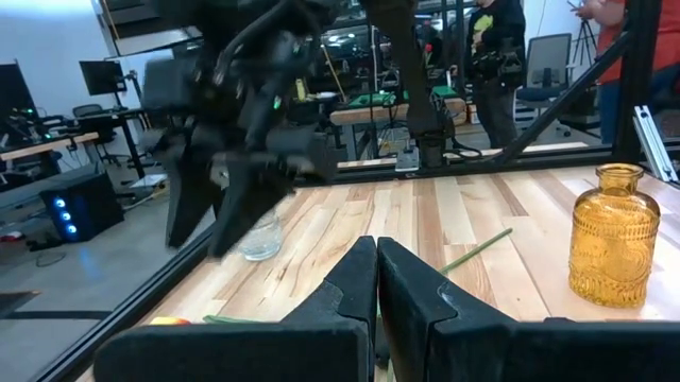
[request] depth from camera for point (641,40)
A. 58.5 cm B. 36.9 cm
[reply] A
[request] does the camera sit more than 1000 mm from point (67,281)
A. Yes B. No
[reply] A
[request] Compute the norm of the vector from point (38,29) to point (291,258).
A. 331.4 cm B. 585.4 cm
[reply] B
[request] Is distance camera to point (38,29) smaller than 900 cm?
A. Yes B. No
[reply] A
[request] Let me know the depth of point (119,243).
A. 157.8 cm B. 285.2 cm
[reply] B
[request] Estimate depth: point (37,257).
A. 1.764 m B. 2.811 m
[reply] B
